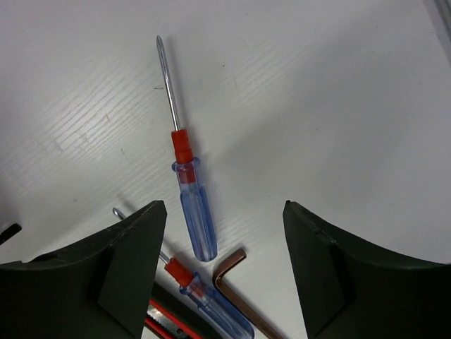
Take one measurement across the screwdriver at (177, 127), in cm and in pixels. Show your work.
Actual size ≈ 16.5 cm
Opposite edges: (158, 36), (206, 261)
Size in the image = √((206 − 158)² + (261 − 36)²) = 230 px
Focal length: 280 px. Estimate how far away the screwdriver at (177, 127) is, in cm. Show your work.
Depth = focal length × actual size ÷ size in the image = 280 × 16.5 ÷ 230 = 20.1 cm
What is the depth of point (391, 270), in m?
0.051
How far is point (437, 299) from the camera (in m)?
0.044
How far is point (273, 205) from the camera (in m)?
0.219
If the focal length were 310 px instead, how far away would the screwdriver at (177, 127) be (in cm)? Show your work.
Depth = focal length × actual size ÷ size in the image = 310 × 16.5 ÷ 230 = 22.2 cm
